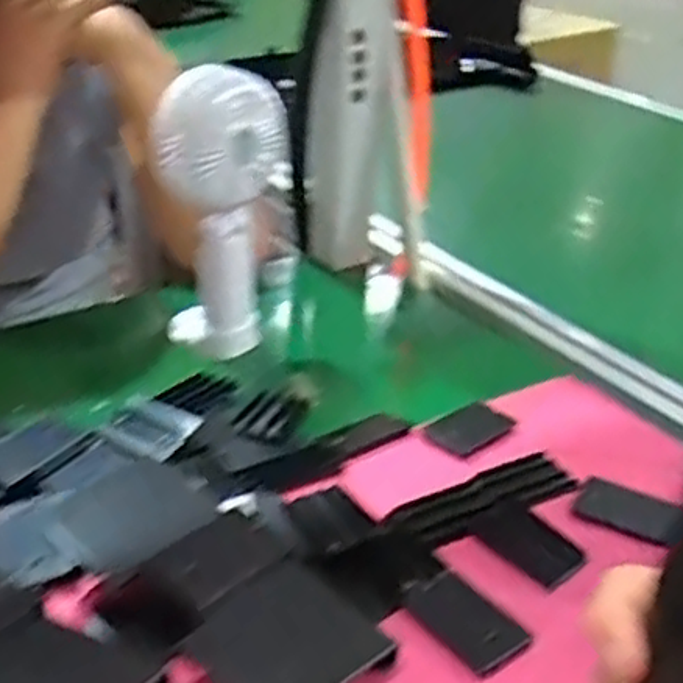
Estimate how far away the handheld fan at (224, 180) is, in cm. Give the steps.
Endpoints: (220, 63), (220, 359)
Actual span ≈ 19.7 cm
Apparent span = 359 − 63 = 296 px
Focal length ≈ 940 px
Depth = focal length × actual span / apparent span = 940 × 19.7 / 296 = 62.6 cm
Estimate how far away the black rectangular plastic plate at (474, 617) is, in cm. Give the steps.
Endpoints: (415, 581), (507, 662)
Actual span ≈ 5.8 cm
Apparent span = √((507 − 415)² + (662 − 581)²) = 123 px
Depth = focal length × actual span / apparent span = 940 × 5.8 / 123 = 44.3 cm
